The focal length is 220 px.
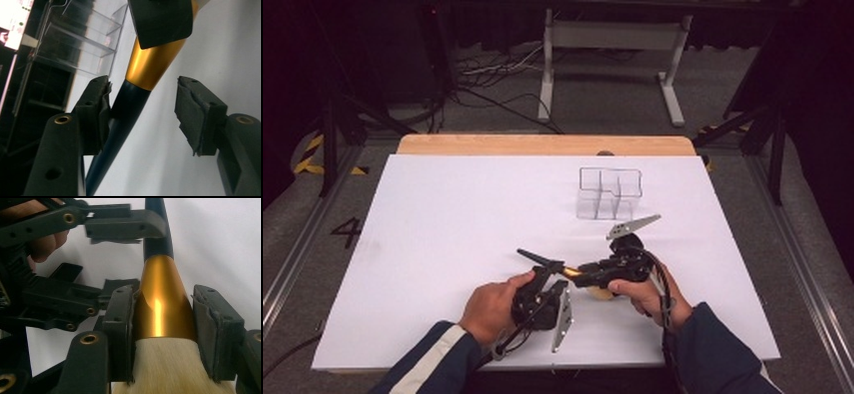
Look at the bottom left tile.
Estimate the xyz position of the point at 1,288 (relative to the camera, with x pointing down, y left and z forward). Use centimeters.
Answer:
(-0.5, 8.0, 14.0)

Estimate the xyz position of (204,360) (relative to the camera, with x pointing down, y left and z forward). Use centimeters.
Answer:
(2.3, -2.6, 7.6)

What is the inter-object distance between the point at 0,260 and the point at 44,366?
108mm

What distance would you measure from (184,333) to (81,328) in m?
0.136

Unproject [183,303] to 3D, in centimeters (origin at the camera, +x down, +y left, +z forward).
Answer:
(0.3, -2.2, 8.9)

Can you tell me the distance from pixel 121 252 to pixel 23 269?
9.6 centimetres

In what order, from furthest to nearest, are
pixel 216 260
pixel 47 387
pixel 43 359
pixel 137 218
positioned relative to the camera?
pixel 43 359 > pixel 216 260 > pixel 137 218 > pixel 47 387

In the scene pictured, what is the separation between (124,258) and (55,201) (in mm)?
102

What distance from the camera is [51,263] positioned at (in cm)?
26.8

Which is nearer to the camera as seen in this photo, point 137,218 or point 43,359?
point 137,218

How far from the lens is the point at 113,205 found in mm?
120

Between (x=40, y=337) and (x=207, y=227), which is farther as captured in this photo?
(x=40, y=337)

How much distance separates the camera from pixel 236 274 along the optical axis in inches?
5.86

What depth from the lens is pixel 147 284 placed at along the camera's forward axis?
9.5 centimetres

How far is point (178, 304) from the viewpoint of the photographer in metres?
0.088

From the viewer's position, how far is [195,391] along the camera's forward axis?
2.59 inches

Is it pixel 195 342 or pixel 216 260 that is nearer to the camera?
pixel 195 342

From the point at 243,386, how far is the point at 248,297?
8.9 centimetres

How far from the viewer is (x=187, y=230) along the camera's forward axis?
188mm

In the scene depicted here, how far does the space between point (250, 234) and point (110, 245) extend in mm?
134

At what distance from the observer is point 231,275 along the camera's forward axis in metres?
0.150

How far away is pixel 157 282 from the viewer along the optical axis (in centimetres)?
9.3

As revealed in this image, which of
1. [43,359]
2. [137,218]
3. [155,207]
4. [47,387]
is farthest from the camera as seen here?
[43,359]
